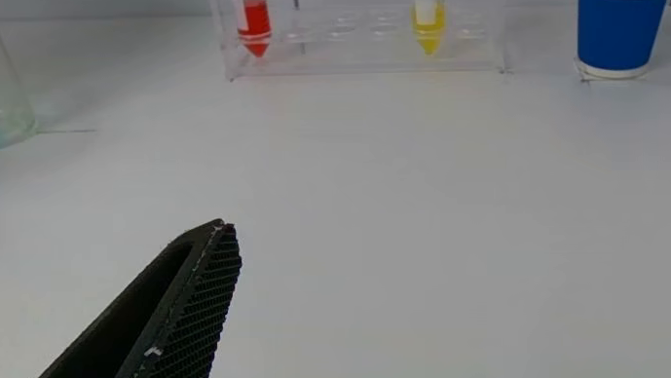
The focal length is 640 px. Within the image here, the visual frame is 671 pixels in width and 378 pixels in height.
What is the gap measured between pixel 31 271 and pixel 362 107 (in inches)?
9.86

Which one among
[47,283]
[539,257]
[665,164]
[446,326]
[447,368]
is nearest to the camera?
[447,368]

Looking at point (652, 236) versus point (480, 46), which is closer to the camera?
point (652, 236)

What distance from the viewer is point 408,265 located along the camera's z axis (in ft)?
1.080

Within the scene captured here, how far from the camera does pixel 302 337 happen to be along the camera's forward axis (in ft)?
0.968

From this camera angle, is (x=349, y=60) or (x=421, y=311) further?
(x=349, y=60)

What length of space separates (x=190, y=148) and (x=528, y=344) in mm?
286

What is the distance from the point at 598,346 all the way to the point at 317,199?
0.192 m

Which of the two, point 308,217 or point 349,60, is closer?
point 308,217

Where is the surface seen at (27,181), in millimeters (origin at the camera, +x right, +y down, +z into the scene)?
(-199, -3, 451)

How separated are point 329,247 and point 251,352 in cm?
8.1

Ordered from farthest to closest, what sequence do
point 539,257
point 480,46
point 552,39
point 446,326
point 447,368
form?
point 552,39, point 480,46, point 539,257, point 446,326, point 447,368

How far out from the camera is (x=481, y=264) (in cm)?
32.4

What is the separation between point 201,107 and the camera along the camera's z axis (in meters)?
0.523

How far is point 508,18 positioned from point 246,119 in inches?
11.99

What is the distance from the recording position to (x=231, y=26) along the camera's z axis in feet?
1.869

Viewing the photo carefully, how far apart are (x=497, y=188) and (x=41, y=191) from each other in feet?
0.949

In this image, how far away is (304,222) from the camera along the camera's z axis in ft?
1.227

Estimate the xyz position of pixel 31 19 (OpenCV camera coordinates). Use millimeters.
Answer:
(-324, -180, 767)

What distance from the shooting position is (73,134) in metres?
0.506

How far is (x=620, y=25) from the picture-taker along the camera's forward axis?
1.554 feet

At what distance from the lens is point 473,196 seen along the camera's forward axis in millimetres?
378

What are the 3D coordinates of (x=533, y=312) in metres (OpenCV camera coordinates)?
(0.094, 0.058, 0.289)
